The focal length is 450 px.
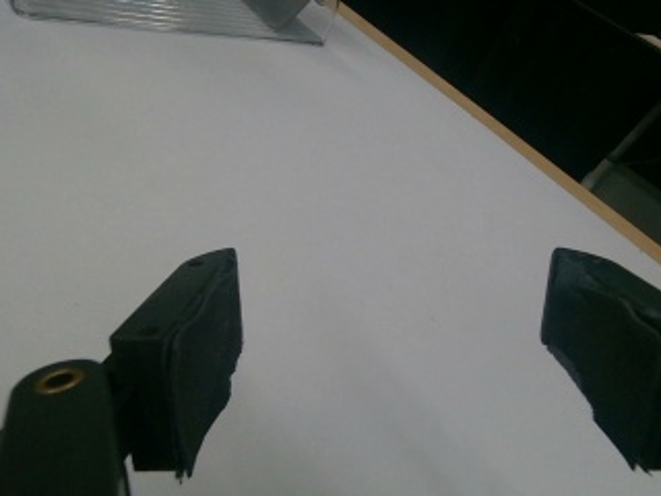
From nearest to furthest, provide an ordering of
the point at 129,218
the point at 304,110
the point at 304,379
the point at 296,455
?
the point at 296,455
the point at 304,379
the point at 129,218
the point at 304,110

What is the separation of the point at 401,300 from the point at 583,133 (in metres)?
1.549

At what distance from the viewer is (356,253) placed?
0.243 metres

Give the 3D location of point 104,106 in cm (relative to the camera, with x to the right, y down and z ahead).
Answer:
(-12.5, -7.8, 25.3)

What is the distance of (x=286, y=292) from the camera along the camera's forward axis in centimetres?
20.7

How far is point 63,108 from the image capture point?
0.240m

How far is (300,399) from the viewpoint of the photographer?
173 millimetres

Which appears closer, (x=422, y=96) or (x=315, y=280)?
(x=315, y=280)

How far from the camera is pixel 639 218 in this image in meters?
1.502

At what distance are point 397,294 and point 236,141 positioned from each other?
134 millimetres

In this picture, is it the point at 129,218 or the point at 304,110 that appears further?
the point at 304,110

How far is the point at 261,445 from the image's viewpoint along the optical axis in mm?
156

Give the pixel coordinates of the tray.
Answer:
(164,15)

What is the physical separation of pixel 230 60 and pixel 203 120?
0.308ft

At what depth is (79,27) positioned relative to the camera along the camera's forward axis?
301mm

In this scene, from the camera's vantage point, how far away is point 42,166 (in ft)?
0.683

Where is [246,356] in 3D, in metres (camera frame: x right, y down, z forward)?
(-0.033, 0.043, 0.178)

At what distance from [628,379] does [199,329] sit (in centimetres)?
7.1
